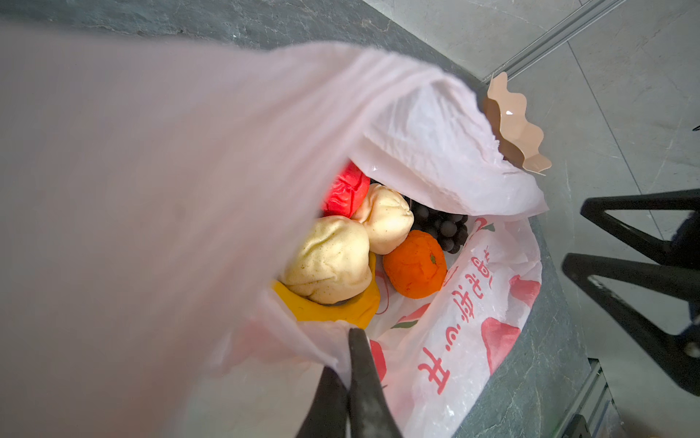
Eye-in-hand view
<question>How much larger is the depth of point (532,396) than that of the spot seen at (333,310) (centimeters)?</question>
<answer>~19.6 centimeters</answer>
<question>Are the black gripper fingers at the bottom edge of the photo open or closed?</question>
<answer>The gripper fingers at the bottom edge are closed.</answer>
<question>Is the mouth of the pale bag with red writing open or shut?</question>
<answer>The mouth of the bag is open, showing the items inside.</answer>
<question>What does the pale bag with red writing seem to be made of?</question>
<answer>Thin plastic</answer>
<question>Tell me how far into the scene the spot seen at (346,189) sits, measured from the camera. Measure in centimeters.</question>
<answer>~20.6 centimeters</answer>
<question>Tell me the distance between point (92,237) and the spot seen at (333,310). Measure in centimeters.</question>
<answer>~16.1 centimeters</answer>
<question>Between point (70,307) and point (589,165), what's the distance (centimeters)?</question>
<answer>~89.0 centimeters</answer>
